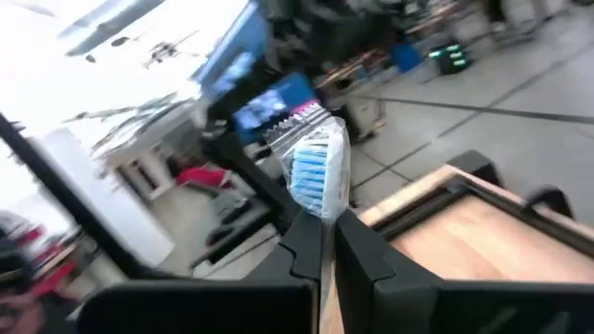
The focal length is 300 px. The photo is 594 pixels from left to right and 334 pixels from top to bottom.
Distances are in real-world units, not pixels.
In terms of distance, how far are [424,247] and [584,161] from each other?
180.8cm

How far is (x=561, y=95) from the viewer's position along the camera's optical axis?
8.052 feet

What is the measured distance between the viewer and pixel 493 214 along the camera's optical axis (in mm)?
565

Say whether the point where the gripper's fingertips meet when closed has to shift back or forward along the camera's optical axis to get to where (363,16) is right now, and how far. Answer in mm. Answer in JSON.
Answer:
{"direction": "forward", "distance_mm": 204}

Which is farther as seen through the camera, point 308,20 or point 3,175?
point 3,175

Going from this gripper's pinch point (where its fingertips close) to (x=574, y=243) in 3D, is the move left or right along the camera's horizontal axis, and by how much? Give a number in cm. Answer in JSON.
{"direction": "right", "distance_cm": 39.1}

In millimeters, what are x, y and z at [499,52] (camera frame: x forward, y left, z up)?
(4278, -2931, 1660)

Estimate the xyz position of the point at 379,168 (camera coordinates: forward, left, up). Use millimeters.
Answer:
(3191, -874, -13)

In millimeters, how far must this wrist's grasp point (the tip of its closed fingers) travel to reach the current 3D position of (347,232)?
27

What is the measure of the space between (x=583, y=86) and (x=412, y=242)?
2.819 metres

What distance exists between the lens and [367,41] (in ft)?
1.087

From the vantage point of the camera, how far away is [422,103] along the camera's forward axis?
426.7cm

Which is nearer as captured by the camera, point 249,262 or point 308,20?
point 308,20

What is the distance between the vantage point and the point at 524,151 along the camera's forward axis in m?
2.089

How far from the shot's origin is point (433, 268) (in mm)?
538

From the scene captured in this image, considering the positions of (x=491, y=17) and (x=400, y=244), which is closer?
(x=400, y=244)

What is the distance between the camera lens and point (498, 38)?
175.42 inches

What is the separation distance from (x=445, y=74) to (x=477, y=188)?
492.9 cm

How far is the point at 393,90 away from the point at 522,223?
575.0cm

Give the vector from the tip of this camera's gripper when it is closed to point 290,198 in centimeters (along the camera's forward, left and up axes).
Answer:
(55.9, 2.6, -5.0)

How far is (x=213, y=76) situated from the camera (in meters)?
1.337

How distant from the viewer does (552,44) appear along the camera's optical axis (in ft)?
11.268

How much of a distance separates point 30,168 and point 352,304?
721mm

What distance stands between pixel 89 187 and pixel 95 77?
57.28 inches

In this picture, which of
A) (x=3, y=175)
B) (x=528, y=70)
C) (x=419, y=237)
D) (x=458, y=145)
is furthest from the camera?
(x=3, y=175)

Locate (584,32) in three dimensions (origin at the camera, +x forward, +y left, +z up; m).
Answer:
(3.236, -3.130, 1.463)

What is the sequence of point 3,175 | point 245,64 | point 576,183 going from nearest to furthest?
1. point 245,64
2. point 576,183
3. point 3,175
